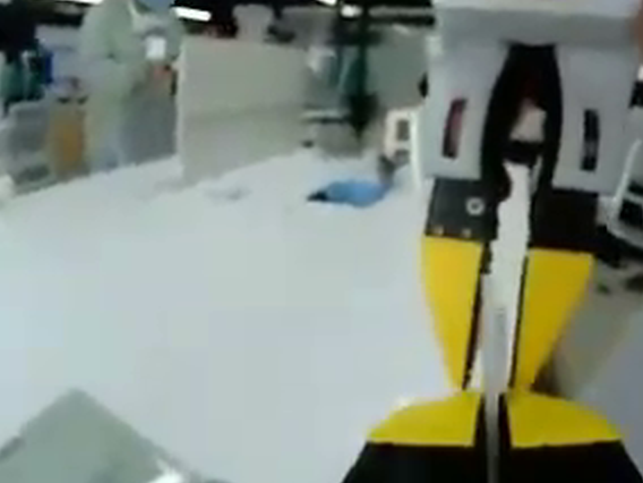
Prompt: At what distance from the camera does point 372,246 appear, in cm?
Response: 83.1 cm

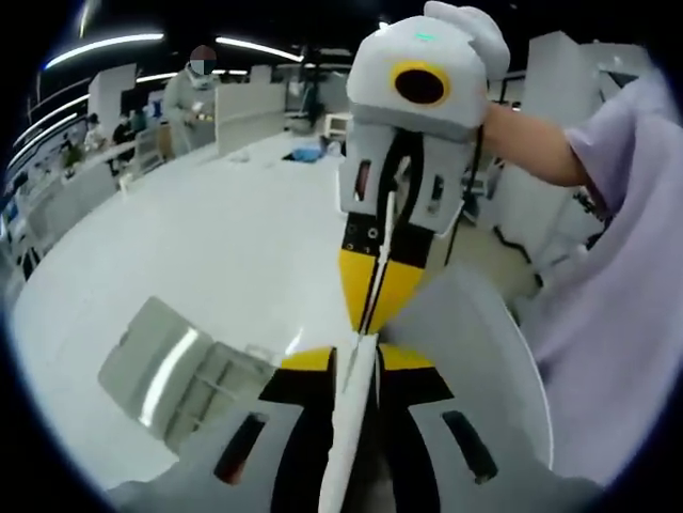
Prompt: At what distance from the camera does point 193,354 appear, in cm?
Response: 20.4 cm

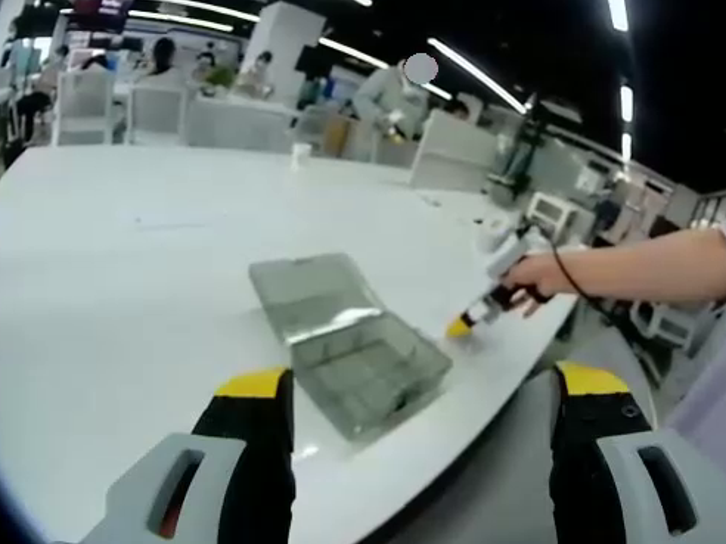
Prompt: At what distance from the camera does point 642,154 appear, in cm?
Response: 371.2 cm

